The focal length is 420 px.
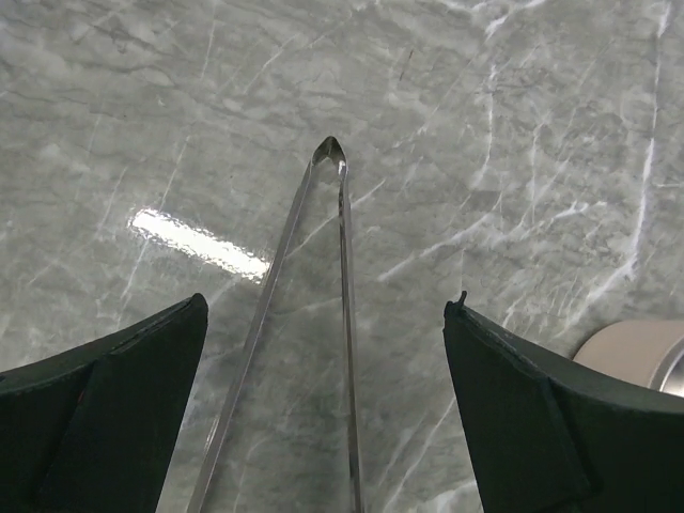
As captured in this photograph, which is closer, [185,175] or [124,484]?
[124,484]

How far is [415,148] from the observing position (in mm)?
249

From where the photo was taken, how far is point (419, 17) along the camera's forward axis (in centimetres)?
25.8

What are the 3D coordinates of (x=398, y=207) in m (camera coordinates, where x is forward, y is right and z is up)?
(0.243, 0.033, 0.030)

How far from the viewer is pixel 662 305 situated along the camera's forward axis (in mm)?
281

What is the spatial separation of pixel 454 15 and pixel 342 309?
199mm

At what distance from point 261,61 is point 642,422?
237 mm

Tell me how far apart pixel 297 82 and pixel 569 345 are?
0.752 feet

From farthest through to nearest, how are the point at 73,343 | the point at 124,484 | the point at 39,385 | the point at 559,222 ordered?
the point at 559,222
the point at 73,343
the point at 124,484
the point at 39,385

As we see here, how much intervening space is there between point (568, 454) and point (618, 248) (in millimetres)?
259

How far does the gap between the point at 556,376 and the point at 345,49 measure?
222 mm

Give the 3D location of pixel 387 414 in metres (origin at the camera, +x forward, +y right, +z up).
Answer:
(0.230, 0.026, -0.085)

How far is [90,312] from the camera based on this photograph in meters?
0.200

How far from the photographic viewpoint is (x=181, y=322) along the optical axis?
0.127 meters

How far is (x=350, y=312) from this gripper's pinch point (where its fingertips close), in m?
0.082

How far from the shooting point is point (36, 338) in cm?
19.4

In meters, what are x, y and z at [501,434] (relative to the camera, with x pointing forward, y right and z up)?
(0.096, 0.037, -0.041)

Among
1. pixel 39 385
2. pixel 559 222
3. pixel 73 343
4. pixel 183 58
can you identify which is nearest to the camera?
pixel 39 385

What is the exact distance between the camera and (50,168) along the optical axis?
202mm

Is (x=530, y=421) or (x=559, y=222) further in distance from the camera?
(x=559, y=222)

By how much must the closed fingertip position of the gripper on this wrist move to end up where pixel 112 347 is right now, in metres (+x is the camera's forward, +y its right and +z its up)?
(-0.054, -0.046, -0.003)

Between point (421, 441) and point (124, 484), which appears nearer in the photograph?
point (124, 484)

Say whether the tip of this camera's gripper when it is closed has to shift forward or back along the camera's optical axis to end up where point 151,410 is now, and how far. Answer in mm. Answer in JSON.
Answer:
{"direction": "back", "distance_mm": 41}

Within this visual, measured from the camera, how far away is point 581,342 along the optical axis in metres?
0.263

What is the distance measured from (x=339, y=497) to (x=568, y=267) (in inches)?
7.68

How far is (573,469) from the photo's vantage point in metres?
0.067

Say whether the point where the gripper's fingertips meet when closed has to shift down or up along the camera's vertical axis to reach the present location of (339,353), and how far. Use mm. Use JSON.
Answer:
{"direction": "down", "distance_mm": 33}
